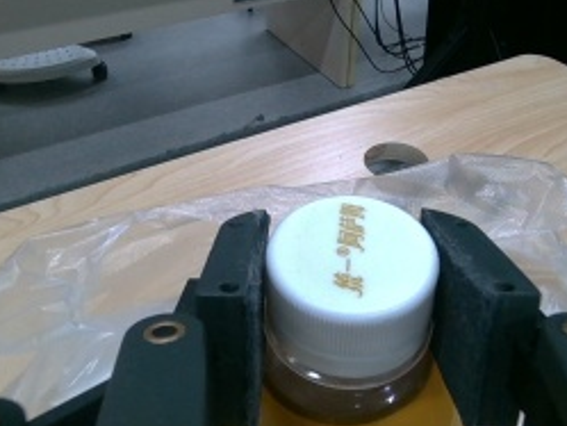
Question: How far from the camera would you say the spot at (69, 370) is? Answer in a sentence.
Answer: By my estimate, the spot at (69, 370) is 17.7 cm from the camera.

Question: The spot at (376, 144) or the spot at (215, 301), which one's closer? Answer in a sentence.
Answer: Checking the spot at (215, 301) against the spot at (376, 144), the one with less depth is the spot at (215, 301).

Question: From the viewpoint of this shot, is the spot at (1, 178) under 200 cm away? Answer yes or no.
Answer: Yes.

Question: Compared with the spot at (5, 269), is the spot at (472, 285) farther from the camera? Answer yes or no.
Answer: No.

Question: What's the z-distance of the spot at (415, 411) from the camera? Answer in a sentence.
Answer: The camera sees the spot at (415, 411) at a depth of 7.8 cm.

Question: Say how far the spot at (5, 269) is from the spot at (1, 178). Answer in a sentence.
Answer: The 3D distance between the spot at (5, 269) and the spot at (1, 178) comes to 135.9 cm.

